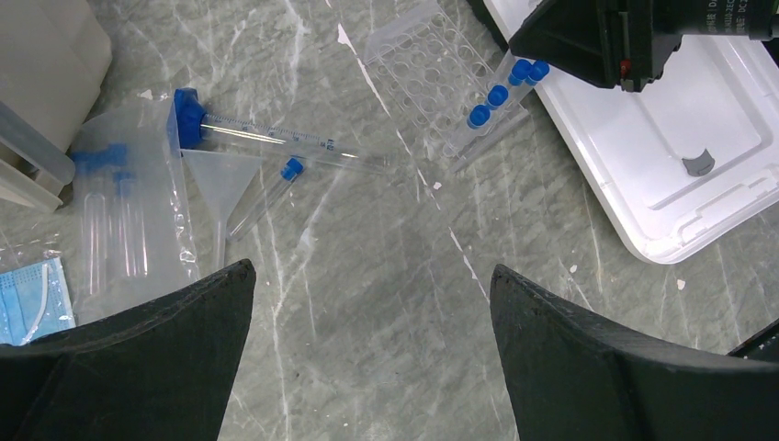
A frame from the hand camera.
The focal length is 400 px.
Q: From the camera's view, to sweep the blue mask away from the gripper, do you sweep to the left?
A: Yes.
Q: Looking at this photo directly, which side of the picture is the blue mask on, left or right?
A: Left.
